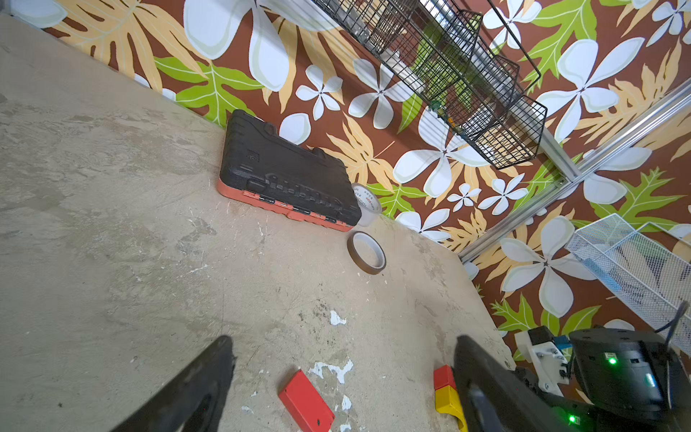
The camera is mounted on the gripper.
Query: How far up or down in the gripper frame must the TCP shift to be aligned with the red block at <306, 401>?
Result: Move 192 millimetres down.
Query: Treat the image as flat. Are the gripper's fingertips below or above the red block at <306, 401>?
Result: The gripper's fingertips appear above the red block at <306, 401> in the image.
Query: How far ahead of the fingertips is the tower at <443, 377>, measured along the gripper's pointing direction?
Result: Around 175 millimetres to go.
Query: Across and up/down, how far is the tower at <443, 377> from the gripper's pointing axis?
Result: Move 164 millimetres to the right and 308 millimetres down.
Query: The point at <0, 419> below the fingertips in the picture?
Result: Yes.
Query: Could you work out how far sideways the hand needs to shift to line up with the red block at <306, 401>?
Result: It comes to 38 millimetres to the left.
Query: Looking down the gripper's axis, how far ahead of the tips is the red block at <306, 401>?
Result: 84 millimetres along the approach axis.
